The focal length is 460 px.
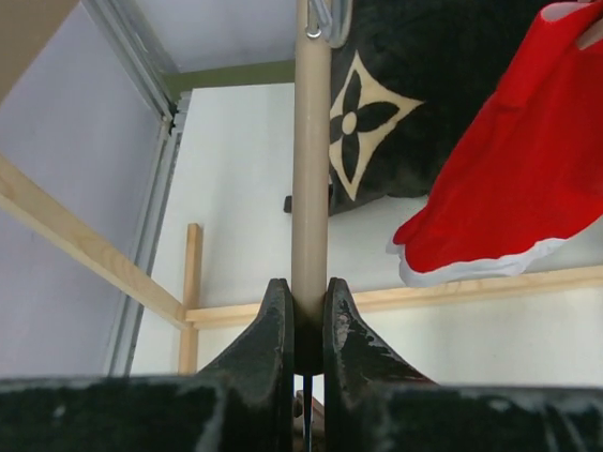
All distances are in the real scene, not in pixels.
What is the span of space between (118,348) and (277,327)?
0.583 metres

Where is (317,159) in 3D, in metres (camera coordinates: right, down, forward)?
(0.005, -0.018, 0.127)

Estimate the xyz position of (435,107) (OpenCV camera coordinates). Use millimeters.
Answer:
(142, -125, 483)

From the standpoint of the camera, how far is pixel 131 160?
2.349 feet

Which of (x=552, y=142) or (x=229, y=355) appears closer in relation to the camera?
(x=229, y=355)

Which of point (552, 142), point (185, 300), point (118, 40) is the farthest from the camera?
point (118, 40)

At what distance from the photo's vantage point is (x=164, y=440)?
0.111 ft

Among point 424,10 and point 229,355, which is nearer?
point 229,355

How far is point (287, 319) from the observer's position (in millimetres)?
112

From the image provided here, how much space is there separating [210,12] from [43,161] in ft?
1.130

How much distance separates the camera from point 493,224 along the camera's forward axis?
247 millimetres

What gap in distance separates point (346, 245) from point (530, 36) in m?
0.476

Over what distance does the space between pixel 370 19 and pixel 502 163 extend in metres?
0.400

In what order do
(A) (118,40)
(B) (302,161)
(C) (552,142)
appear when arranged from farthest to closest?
(A) (118,40), (C) (552,142), (B) (302,161)

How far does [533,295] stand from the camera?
53.7 cm

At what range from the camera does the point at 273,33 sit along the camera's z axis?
2.435 ft

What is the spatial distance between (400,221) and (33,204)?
0.428m

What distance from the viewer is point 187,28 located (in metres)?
0.736

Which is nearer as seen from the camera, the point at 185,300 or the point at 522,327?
the point at 522,327

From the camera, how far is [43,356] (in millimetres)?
526

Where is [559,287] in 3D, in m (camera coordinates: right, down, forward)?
(0.303, 0.072, 0.529)

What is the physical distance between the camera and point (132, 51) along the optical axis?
0.689m

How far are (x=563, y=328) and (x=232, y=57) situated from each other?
64.2 cm
